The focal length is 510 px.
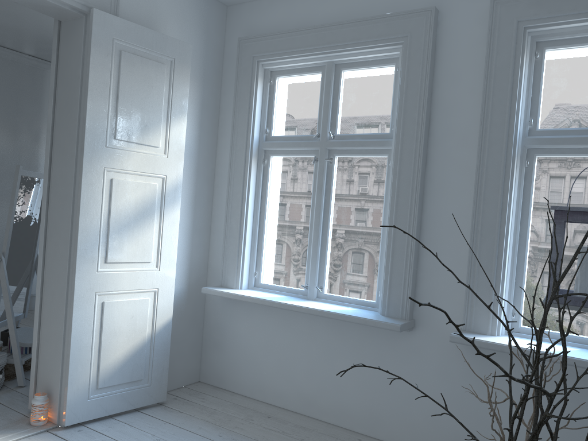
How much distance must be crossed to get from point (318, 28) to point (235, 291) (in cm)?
181

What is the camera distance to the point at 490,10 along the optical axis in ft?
8.86

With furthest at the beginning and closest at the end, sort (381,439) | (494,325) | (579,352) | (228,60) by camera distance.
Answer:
(228,60) → (381,439) → (494,325) → (579,352)

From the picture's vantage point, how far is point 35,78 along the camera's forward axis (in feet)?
18.6

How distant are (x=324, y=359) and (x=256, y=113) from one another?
174 centimetres

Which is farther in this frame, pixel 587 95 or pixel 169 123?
pixel 169 123

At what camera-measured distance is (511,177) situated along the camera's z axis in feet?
8.70

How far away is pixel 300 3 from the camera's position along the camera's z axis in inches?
135

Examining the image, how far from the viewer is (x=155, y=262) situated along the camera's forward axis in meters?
3.21

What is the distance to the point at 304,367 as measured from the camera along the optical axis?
11.0ft

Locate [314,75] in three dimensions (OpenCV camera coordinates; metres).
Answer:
(0.14, -1.05, 3.45)

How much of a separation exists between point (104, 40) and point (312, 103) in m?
1.35

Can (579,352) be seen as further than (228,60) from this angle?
No

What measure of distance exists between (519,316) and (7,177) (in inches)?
206

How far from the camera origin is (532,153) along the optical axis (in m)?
2.69

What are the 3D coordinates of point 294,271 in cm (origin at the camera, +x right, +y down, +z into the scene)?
(0, 29, 350)

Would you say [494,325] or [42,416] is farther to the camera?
[42,416]

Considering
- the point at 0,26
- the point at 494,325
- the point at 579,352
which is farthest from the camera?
the point at 0,26

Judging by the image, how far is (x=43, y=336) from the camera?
2977 millimetres

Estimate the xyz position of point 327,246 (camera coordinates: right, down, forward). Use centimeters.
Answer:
(22, 11, 335)

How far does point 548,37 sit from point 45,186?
290cm

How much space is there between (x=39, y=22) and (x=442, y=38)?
3499mm

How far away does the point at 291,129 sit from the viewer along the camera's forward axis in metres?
3.54
